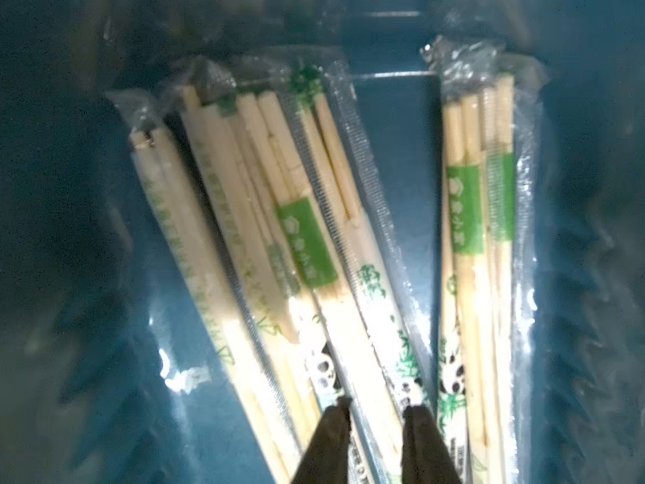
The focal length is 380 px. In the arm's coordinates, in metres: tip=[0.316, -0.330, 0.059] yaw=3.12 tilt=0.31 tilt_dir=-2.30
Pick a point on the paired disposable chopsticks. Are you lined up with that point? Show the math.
Paired disposable chopsticks: at (334, 318)
Spot straight below the gripper: (357, 341)
Error right in the picture ≈ -0.007 m
Error up in the picture ≈ 0.009 m
Picture right, in the arm's axes = (cos(yaw), sin(yaw)) = (cos(3.12), sin(3.12)) = (-1.000, 0.022)
Picture up, in the arm's axes = (-sin(yaw), cos(yaw)) = (-0.022, -1.000)
Move = error right × picture right + error up × picture up = -0.007 × (-1.000, 0.022) + 0.009 × (-0.022, -1.000) = (0.007, -0.009) m
New position = tip + move = (0.316, -0.330) + (0.007, -0.009) = (0.323, -0.339) m
Length of the move = √(0.007² + (-0.009)²) = 0.011 m
Lined up (within 0.02 m)? 0.011 < 0.02, so yes
